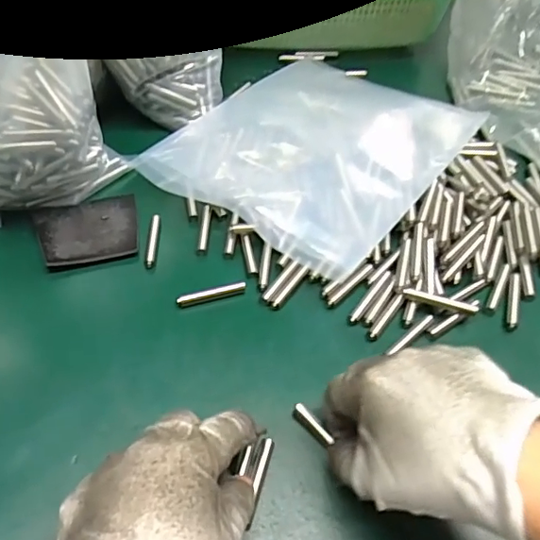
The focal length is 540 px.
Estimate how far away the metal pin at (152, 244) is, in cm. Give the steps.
Edges: (157, 213), (149, 269)
True span: about 4.2 cm
Span in pixels = sqrt((157 - 149)^2 + (269 - 213)^2) = 57 px
Depth = focal length * true span / span in pixels = 540 * 4.2 / 57 = 39.8 cm
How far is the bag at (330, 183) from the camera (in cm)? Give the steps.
Edges: (131, 163), (486, 114)
True span: about 30.5 cm
Span in pixels = sqrt((486 - 131)^2 + (163 - 114)^2) = 358 px
Depth = focal length * true span / span in pixels = 540 * 30.5 / 358 = 46.0 cm
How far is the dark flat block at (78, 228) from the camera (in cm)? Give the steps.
Edges: (38, 239), (137, 221)
True span: about 7.7 cm
Span in pixels = sqrt((137 - 38)^2 + (239 - 221)^2) = 101 px
Depth = focal length * true span / span in pixels = 540 * 7.7 / 101 = 41.2 cm
